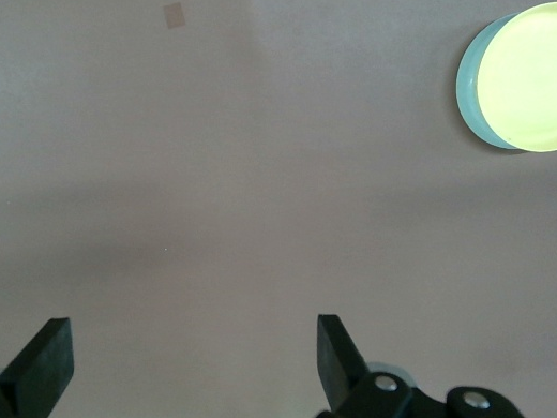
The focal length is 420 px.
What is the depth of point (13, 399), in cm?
11.1
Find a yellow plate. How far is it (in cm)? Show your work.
Pixel: (521, 68)
Edges: (519, 14), (519, 148)
Size in pixels = 148 - 14 = 134 px
Physical size ~ 17.2 cm
Distance from the camera = focal length * physical size / size in pixels = 420 * 17.2 / 134 = 53.9 cm
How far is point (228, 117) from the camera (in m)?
0.558
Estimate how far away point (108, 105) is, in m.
0.555
